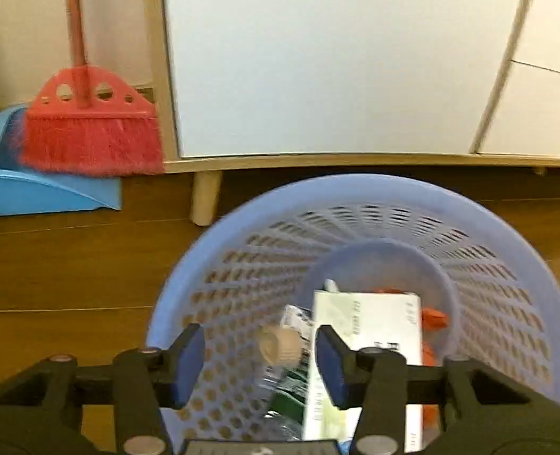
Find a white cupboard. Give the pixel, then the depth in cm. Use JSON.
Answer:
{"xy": [325, 31], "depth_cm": 33.8}

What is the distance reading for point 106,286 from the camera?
1.439ft

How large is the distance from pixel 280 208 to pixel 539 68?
449 millimetres

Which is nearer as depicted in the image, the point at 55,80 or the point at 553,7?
the point at 553,7

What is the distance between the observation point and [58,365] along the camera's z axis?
0.286 feet

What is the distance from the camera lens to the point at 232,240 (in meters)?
0.182

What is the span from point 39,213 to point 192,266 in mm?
453

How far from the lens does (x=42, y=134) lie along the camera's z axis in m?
0.529

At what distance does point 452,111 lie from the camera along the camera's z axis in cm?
42.5

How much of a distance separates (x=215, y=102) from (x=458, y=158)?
31.1cm

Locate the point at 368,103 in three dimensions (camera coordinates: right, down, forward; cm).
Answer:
(9.1, -12.8, 39.6)

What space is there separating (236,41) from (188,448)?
0.340 meters

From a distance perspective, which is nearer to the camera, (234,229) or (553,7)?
(234,229)

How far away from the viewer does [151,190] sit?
559 millimetres

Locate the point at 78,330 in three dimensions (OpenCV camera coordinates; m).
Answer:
(-0.222, 0.110, 0.394)

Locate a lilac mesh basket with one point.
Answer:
[538, 281]

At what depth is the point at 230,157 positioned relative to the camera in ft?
1.352

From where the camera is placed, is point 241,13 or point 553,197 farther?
point 553,197

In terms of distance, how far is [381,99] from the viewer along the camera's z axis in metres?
0.396

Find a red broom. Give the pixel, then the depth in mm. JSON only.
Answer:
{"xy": [85, 132], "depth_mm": 526}
